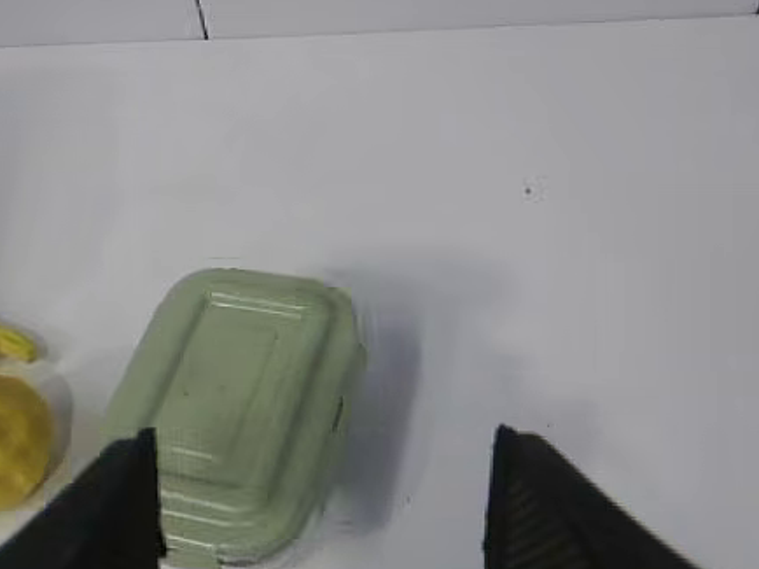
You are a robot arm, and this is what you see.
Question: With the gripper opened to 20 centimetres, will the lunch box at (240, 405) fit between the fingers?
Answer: Yes.

